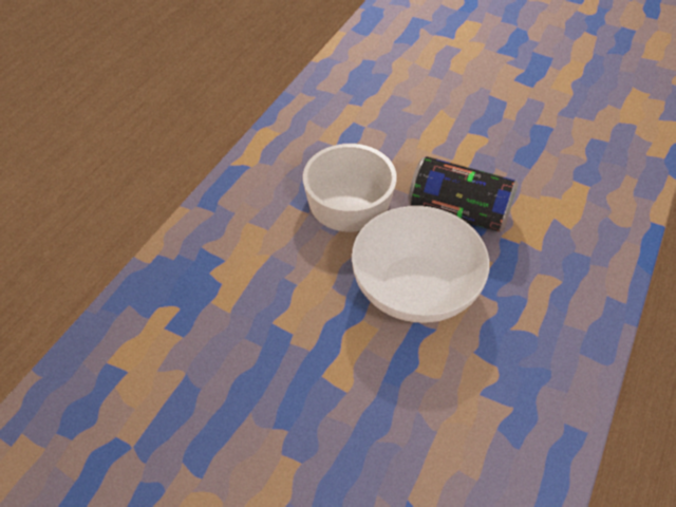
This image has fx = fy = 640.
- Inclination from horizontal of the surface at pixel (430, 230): 51°
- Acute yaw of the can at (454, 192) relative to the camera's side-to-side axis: 22°
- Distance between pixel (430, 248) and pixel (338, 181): 6.4 inches
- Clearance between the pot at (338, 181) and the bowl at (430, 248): 0.7 inches
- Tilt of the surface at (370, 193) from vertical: 90°
